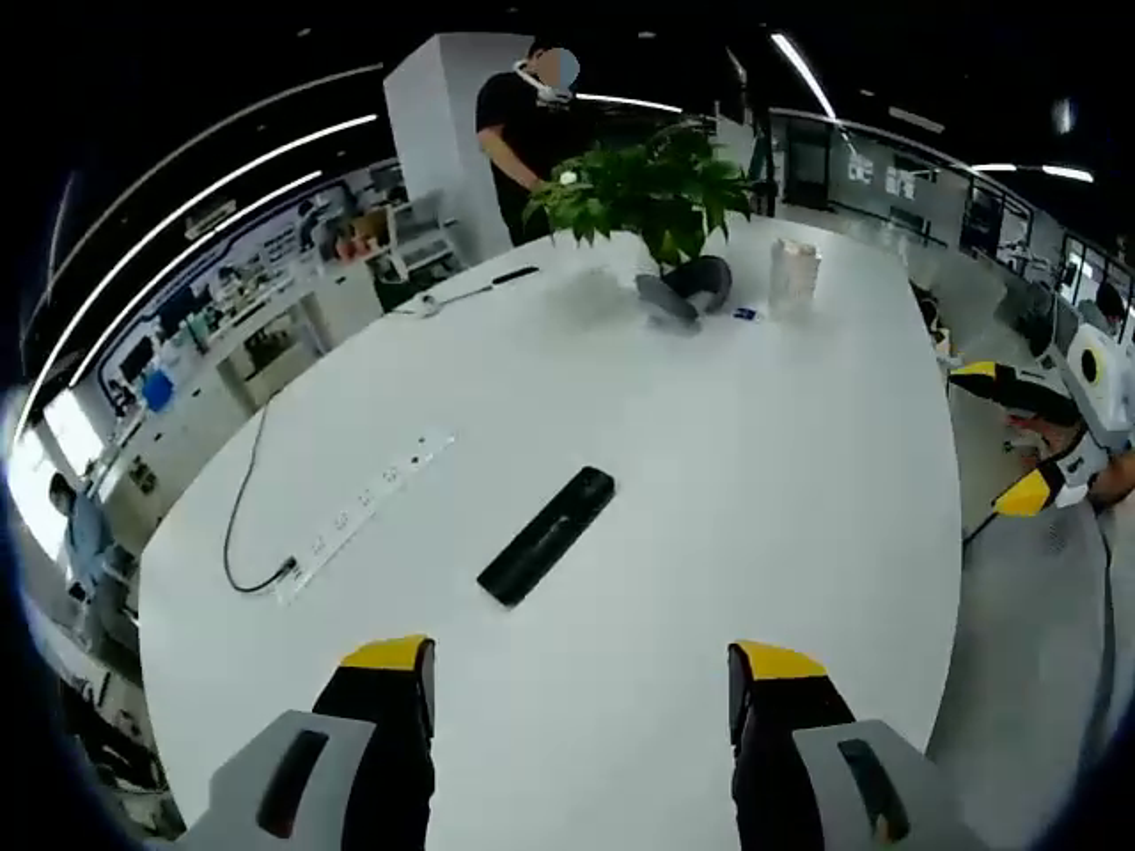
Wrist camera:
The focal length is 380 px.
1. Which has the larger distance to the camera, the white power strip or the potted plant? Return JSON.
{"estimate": "potted plant"}
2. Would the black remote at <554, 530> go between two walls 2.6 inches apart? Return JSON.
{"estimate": true}
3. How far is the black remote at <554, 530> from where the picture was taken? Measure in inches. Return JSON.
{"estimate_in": 13}
